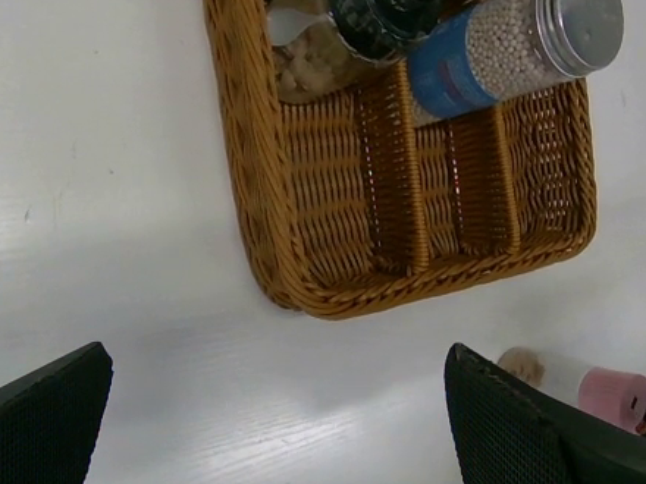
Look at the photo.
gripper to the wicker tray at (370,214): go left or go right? right
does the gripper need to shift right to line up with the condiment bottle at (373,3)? yes
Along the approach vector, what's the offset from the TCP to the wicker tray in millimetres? approximately 216 millimetres
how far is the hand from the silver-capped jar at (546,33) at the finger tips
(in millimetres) approximately 236 millimetres
